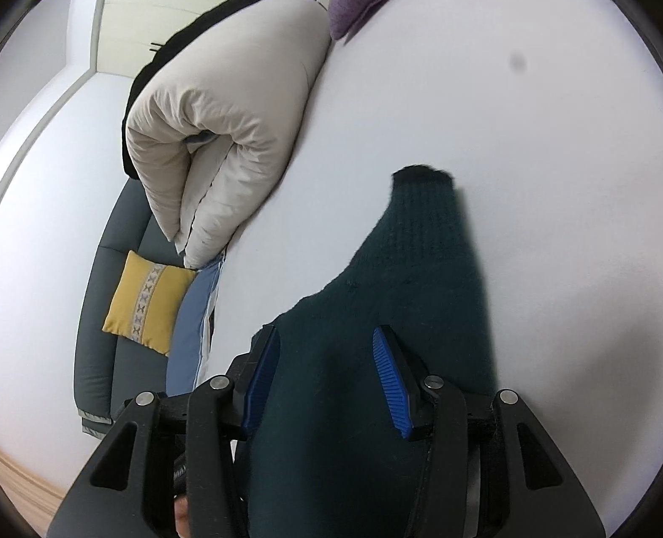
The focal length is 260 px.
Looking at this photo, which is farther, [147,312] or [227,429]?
[147,312]

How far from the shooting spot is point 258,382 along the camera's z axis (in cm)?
8.3

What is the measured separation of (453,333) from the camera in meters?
0.101

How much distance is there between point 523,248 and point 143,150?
2.418ft

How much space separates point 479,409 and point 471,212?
0.085m

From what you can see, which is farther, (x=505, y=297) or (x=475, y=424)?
(x=505, y=297)

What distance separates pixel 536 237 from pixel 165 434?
14.5 cm

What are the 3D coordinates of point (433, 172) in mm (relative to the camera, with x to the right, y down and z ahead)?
(56, -53, 128)

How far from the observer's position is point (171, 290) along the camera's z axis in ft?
4.017

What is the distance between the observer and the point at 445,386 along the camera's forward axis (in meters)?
0.074

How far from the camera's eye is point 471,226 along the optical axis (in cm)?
10.5

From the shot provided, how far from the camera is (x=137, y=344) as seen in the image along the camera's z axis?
112.3 centimetres

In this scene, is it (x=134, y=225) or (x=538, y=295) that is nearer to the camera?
(x=538, y=295)

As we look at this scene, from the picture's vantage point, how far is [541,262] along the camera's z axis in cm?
7.2

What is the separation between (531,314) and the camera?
0.235 feet

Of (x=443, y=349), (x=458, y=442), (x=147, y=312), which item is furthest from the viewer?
(x=147, y=312)

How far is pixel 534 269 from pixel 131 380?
1.720 meters

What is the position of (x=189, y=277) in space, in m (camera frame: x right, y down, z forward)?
(-0.811, 0.046, 1.324)

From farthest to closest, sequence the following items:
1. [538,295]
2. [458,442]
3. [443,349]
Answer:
1. [443,349]
2. [538,295]
3. [458,442]

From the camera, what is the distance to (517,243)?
3.25 inches

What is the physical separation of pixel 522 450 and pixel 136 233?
1.847m

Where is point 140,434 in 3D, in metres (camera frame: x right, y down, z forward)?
(-0.053, 0.045, 0.045)

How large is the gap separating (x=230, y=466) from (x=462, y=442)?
0.191 feet
